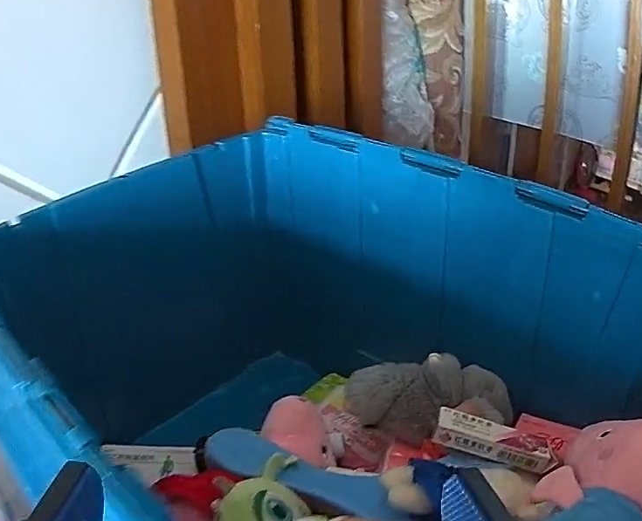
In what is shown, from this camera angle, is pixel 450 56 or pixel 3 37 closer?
pixel 3 37

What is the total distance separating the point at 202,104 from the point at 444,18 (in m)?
0.671

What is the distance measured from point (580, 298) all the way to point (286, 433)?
0.263 meters

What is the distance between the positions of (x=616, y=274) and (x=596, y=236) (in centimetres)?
3.3

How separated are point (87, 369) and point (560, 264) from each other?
0.454 m

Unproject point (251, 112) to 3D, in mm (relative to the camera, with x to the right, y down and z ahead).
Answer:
(-109, -243, 846)

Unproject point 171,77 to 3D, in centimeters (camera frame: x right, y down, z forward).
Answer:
(-21.4, -27.7, 74.6)

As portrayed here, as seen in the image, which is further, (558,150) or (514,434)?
(558,150)

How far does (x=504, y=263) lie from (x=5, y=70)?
0.657 m

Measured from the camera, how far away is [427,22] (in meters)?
1.134

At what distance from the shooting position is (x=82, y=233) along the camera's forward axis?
47.1cm

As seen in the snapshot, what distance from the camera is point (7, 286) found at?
41.8 centimetres

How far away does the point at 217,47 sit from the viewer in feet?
2.516

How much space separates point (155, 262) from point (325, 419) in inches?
9.55

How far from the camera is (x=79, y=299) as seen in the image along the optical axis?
48.2 centimetres

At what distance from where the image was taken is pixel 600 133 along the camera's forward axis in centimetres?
128.4

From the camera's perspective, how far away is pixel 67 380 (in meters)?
0.484

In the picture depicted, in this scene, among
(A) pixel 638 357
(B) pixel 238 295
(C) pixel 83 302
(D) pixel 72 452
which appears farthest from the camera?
(B) pixel 238 295

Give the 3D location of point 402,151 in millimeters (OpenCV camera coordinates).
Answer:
(77, -103, 495)

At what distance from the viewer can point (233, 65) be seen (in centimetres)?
80.1

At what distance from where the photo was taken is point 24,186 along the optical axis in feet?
2.246

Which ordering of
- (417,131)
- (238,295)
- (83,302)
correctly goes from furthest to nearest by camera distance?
(417,131)
(238,295)
(83,302)

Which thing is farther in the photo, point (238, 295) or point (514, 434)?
point (238, 295)
